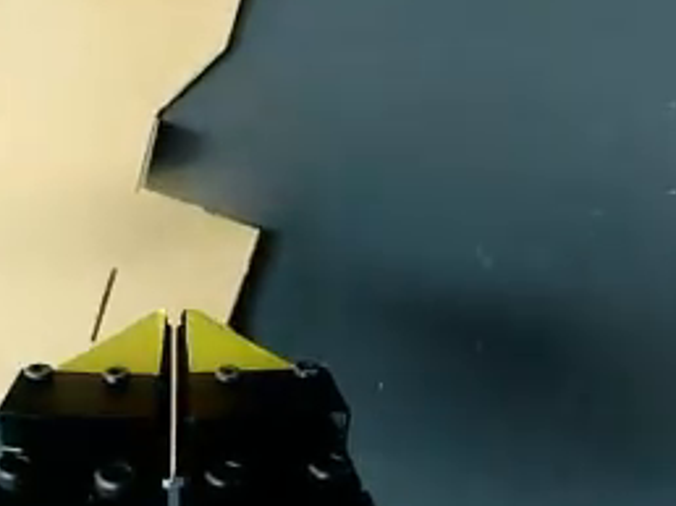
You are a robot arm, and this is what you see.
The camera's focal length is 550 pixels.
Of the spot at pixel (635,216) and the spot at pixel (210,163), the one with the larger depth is the spot at pixel (210,163).
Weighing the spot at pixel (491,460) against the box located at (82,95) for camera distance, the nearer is the spot at pixel (491,460).
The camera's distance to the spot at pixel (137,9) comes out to 28.6 cm.
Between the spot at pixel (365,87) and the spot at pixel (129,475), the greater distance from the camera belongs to the spot at pixel (365,87).
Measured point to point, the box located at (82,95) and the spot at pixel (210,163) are 10.5 cm apart.
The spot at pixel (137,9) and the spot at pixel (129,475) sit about 29.2 cm from each other.
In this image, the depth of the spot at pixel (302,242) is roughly 25.1 cm.
